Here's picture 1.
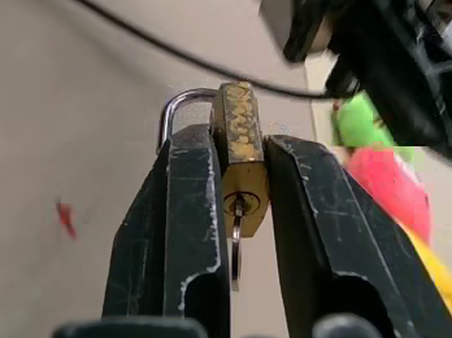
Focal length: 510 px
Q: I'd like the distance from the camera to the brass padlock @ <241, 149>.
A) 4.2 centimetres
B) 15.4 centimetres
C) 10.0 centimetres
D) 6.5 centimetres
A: C) 10.0 centimetres
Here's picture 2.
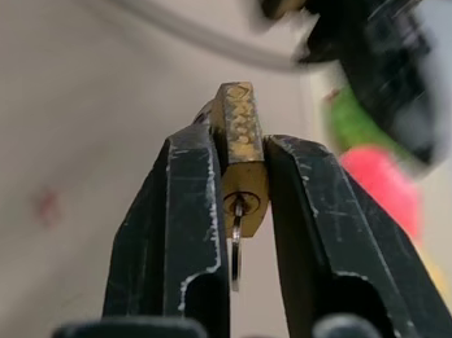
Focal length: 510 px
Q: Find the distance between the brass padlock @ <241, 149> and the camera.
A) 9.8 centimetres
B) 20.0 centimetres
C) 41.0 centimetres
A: A) 9.8 centimetres
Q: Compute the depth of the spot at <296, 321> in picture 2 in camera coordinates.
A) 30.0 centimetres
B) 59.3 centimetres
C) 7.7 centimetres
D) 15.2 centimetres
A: C) 7.7 centimetres
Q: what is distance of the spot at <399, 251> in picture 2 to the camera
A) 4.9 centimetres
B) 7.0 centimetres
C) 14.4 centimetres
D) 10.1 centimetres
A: B) 7.0 centimetres
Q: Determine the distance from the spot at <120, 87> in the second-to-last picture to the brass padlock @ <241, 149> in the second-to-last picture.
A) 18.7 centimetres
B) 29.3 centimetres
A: A) 18.7 centimetres
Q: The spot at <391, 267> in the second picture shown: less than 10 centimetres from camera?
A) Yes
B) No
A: A) Yes
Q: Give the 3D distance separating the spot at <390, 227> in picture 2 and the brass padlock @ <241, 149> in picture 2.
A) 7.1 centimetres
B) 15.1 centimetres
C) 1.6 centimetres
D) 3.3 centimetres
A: D) 3.3 centimetres
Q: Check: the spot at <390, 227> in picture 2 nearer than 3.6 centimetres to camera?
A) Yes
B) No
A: B) No
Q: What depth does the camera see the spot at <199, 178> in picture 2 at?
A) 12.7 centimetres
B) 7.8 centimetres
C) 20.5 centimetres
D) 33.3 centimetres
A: B) 7.8 centimetres
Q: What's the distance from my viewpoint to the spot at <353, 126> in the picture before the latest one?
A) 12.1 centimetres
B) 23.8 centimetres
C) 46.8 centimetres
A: C) 46.8 centimetres
